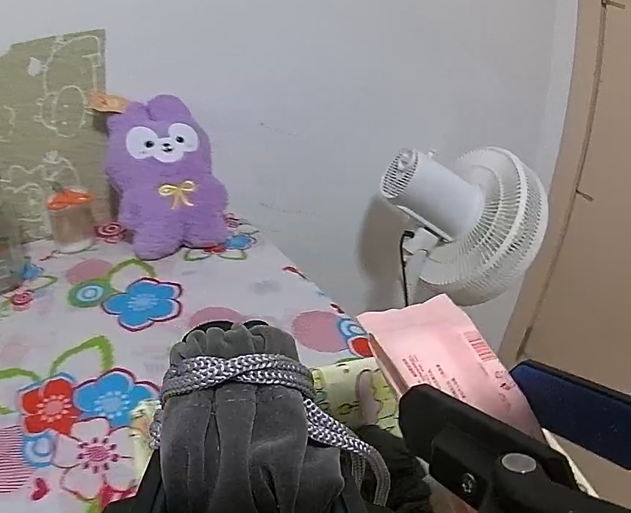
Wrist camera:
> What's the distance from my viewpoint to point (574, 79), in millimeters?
Approximately 939 mm.
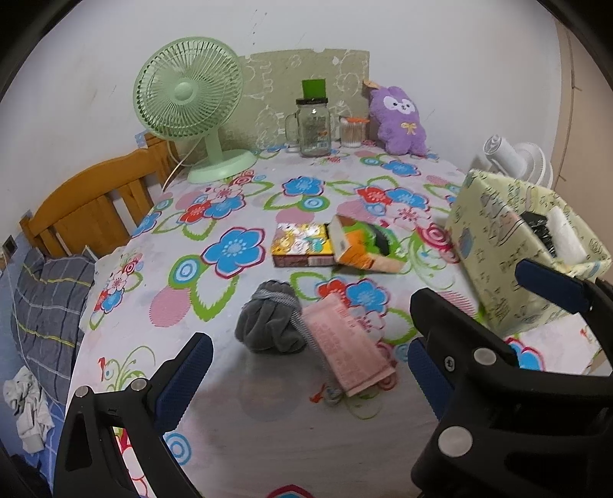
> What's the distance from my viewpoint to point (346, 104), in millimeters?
Approximately 527 mm.
